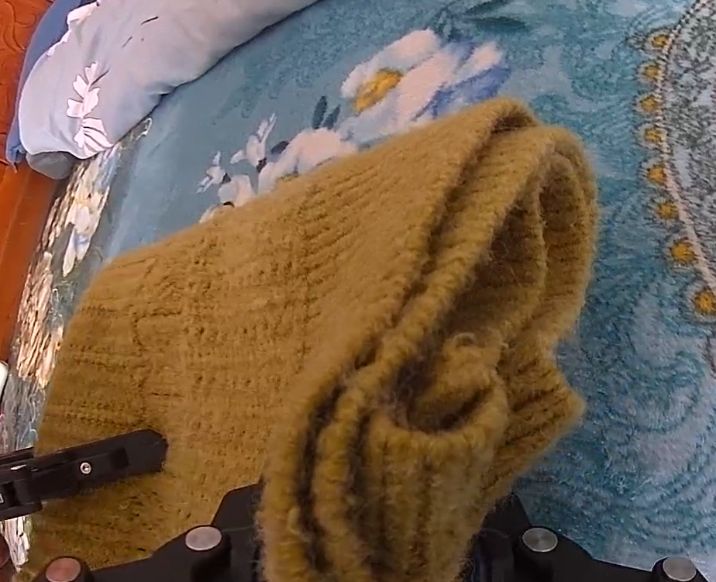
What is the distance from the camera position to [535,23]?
0.169 meters

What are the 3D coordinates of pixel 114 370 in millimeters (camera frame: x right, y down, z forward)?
(-122, 38, 215)

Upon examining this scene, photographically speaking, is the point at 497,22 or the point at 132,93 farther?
the point at 132,93

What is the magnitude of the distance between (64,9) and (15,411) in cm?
70.6

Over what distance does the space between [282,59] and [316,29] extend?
1.32 inches

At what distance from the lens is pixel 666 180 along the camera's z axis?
4.72 inches

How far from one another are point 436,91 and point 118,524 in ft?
0.800

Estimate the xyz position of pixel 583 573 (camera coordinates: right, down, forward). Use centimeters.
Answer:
(3.8, 4.6, 6.3)

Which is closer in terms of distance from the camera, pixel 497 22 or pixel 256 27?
pixel 497 22

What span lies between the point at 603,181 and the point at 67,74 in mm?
717

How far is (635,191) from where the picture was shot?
126 millimetres

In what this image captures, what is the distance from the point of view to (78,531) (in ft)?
0.587

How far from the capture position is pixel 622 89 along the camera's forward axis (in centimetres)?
13.6

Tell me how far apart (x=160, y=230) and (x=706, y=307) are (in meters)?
0.362

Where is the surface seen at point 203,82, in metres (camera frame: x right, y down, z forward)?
(-0.144, -0.196, 0.403)

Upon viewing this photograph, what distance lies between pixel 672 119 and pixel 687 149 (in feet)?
0.040

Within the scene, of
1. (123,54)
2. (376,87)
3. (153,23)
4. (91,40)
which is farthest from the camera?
(91,40)

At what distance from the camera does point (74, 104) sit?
22.26 inches

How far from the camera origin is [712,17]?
0.115m

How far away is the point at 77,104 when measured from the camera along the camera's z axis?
56.4 cm

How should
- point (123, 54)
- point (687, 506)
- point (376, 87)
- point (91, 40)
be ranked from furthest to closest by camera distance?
point (91, 40) → point (123, 54) → point (376, 87) → point (687, 506)

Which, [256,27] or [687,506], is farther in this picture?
[256,27]

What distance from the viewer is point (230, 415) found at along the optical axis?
16.4 cm
